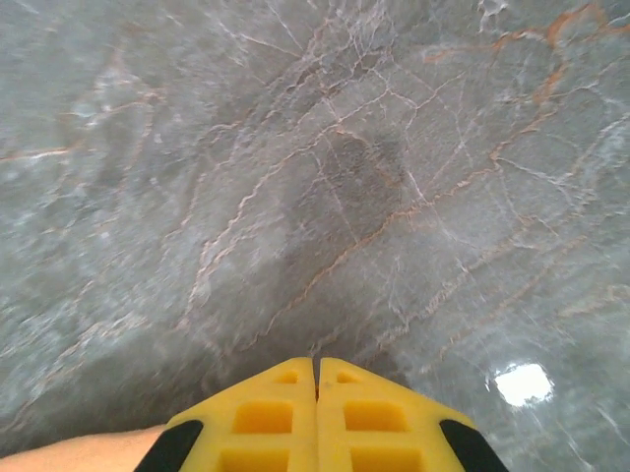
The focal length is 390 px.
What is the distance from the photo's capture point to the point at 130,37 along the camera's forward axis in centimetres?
12.4

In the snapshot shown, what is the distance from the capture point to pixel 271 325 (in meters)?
0.136

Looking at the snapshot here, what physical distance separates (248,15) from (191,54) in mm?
22

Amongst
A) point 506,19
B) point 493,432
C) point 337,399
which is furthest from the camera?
point 493,432

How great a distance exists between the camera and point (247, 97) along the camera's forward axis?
0.124 meters

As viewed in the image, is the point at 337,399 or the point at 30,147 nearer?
the point at 337,399

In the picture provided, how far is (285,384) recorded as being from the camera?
0.076 metres

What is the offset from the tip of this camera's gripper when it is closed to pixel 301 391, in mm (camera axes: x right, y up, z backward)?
(-4, 5, 20)

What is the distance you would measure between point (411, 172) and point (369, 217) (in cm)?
2.0

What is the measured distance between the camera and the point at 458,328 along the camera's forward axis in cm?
13.0

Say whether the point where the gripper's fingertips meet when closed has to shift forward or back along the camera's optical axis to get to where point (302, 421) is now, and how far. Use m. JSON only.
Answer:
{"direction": "back", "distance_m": 0.030}

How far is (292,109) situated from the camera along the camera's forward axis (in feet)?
0.404

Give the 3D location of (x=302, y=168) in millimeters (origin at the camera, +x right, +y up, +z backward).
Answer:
(-5, 21, -126)

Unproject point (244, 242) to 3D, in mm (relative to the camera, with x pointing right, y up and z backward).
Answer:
(-25, -3, -132)

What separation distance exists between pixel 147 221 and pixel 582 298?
14.8cm

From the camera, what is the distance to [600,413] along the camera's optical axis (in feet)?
0.427

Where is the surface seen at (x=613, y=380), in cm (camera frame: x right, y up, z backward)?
(9.9, -5.0, -12.8)

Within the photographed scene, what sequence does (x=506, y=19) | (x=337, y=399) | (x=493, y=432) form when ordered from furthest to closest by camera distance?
(x=493, y=432) > (x=506, y=19) > (x=337, y=399)

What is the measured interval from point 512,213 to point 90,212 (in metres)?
0.143

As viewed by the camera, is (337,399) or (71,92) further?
(71,92)

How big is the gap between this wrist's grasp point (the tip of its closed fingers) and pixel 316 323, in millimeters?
41

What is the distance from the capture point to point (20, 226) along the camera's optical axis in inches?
5.45

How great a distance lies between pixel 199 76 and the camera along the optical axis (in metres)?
0.124

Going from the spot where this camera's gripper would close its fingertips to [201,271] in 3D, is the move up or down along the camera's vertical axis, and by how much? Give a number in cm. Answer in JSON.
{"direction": "up", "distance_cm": 2.1}

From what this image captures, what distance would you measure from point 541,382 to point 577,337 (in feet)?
0.063

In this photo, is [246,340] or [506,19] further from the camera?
[246,340]

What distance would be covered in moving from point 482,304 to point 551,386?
3.8 centimetres
